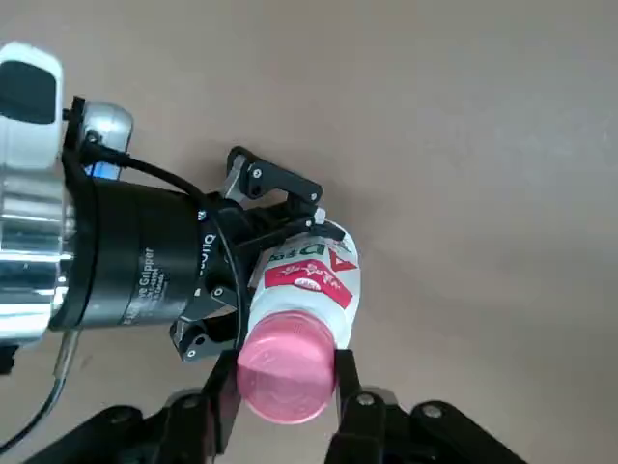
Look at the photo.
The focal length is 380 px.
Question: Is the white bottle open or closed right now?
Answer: The bottle is closed, with its pink cap in place.

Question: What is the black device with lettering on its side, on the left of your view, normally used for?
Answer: It is a robotic gripper, used for grasping and holding objects.

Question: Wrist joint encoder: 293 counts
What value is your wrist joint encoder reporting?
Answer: 293 counts

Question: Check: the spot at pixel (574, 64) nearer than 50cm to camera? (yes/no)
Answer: Yes.

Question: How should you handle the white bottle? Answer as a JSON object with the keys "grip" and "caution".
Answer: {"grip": "firm but gentle, around the body", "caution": "do not squeeze hard enough to dent it"}

